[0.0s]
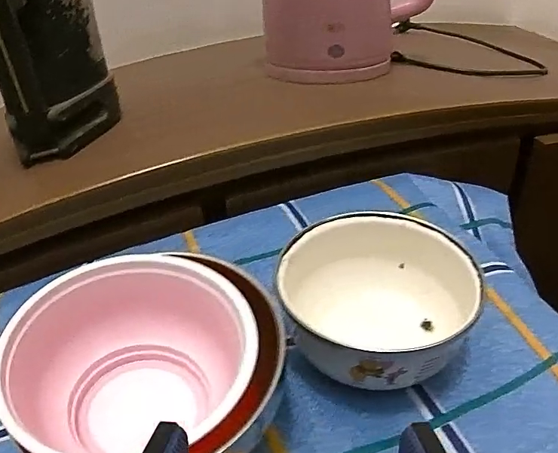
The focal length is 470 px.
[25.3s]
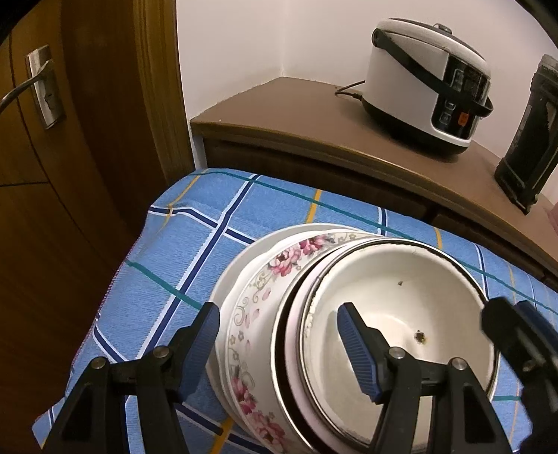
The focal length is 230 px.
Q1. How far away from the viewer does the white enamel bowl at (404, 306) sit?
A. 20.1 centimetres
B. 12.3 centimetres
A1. B

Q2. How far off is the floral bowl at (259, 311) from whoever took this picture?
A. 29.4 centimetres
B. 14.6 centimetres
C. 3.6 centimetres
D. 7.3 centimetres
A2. B

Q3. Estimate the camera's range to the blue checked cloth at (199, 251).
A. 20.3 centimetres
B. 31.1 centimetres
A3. A

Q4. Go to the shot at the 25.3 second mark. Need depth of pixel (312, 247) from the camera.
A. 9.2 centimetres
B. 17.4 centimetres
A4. B

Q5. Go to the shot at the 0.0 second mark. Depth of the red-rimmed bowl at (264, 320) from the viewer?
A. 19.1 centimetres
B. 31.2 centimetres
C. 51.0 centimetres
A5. A

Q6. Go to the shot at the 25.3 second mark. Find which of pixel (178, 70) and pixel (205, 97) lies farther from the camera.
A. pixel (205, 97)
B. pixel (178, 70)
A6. A

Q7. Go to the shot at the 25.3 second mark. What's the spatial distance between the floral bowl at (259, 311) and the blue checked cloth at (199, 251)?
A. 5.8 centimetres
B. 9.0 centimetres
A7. B

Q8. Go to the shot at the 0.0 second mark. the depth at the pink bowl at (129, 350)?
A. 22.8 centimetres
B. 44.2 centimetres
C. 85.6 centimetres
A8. A

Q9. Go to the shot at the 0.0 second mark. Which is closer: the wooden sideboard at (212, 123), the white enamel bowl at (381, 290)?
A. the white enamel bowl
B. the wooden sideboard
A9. A

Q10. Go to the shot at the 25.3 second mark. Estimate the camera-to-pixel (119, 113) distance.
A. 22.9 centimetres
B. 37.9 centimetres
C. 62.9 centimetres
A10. A

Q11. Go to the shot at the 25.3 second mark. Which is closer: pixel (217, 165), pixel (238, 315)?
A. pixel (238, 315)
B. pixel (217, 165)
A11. A

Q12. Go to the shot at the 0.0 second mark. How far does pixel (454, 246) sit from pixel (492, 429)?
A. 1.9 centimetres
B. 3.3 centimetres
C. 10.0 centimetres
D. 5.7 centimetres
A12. C

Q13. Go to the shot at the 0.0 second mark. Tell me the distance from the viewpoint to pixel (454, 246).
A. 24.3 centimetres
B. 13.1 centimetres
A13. A

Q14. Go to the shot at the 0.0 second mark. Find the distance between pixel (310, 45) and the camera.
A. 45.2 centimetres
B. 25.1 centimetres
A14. A

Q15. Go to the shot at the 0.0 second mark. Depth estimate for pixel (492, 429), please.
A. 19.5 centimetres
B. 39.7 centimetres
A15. A

